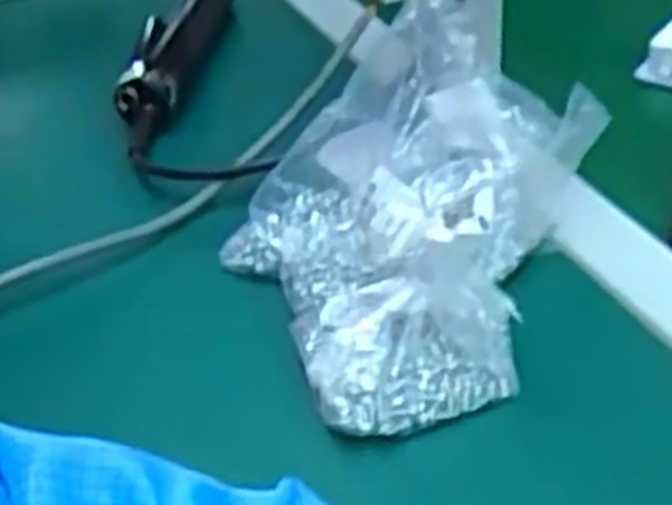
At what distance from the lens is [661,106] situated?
70.6 cm

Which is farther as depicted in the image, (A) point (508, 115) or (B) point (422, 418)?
(A) point (508, 115)

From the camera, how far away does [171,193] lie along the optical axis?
2.050 ft

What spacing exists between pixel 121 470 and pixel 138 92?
41.1cm

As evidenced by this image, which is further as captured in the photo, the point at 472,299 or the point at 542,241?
the point at 542,241

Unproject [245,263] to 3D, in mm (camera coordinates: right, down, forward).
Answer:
(-47, 6, 556)

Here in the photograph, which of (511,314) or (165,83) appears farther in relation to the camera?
(165,83)

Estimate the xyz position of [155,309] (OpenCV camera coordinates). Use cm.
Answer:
(-9.5, 3.0, 56.5)

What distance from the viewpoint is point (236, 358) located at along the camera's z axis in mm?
555

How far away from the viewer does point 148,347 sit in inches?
22.10

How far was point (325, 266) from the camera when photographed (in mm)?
523

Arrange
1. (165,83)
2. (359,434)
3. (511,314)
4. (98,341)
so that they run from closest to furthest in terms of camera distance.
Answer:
(359,434) < (511,314) < (98,341) < (165,83)

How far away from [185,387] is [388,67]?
0.655 ft

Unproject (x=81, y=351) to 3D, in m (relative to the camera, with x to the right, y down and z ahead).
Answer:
(-0.134, 0.052, 0.560)

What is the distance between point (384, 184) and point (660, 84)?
11.95 inches

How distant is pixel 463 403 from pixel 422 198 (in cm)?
9.3

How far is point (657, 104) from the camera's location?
27.86 inches

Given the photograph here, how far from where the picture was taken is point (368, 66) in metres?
0.584

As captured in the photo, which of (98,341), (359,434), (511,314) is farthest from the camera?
(98,341)

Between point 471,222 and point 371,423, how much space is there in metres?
0.093

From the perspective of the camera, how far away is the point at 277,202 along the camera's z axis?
0.578 metres

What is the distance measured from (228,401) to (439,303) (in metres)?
0.136

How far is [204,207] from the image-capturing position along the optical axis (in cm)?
60.2
